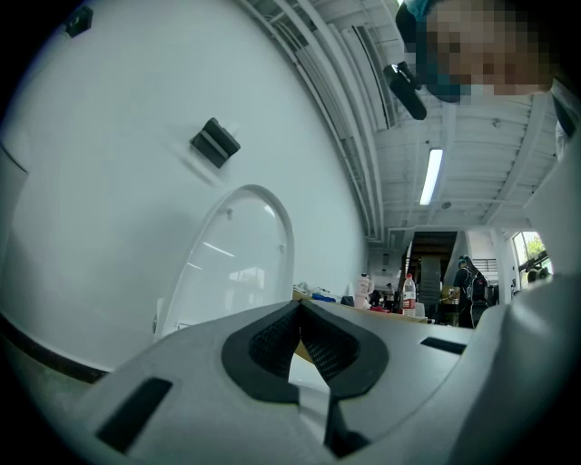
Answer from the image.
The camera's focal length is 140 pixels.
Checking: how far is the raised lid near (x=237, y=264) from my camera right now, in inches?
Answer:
roughly 15.3 in
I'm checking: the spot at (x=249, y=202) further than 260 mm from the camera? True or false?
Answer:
true
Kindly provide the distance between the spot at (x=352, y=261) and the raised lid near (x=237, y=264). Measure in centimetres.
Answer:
roughly 228.1 cm
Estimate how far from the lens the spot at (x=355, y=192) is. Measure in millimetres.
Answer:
roughly 2456 mm
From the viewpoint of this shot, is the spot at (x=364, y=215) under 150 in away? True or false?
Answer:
true
